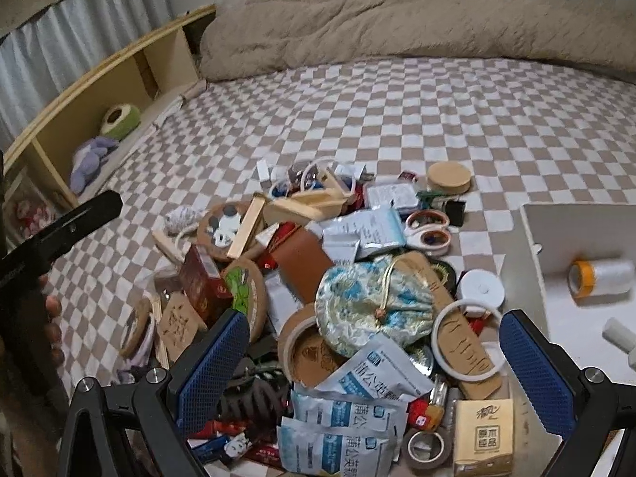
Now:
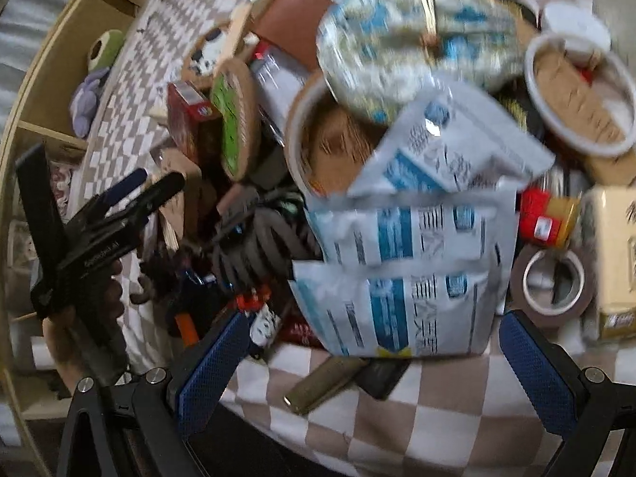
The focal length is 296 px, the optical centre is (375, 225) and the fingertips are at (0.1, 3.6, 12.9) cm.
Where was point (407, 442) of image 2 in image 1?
out of view
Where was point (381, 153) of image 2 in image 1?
[339, 371]
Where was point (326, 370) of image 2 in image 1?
out of view
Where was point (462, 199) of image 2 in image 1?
[378, 403]
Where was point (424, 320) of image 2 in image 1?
[350, 458]
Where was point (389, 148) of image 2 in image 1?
[345, 370]
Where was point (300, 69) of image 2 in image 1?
[299, 297]
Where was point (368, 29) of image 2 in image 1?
[347, 296]
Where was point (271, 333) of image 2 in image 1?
[242, 451]
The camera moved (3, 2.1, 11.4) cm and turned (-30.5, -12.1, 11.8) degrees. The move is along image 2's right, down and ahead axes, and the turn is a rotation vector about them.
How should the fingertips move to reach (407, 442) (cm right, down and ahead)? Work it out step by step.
Match in image 1: out of view, so can't triangulate
Estimated depth ≈ 13.9 cm
Right of the camera ≈ 1.9 cm
Down from the camera ≈ 12.8 cm
Offset = (right, down, depth) - fingertips = (1.9, 12.8, 13.9) - (0.1, 3.6, 12.9) = (1.8, 9.2, 1.0) cm
Between the fingers? no
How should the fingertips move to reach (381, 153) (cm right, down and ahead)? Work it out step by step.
Match in image 1: (339, 371)
Lens distortion: too large to triangulate
Estimated depth ≈ 12.4 cm
Right of the camera = (x - centre x) · depth / focal length = (381 - 375) · 12.4 / 296 = 0.3 cm
Down from the camera = (y - centre y) · depth / focal length = (153 - 225) · 12.4 / 296 = -3.0 cm
Offset = (right, down, depth) - fingertips = (0.3, -3.0, 12.4) - (0.1, 3.6, 12.9) = (0.2, -6.6, -0.5) cm
Between the fingers? no
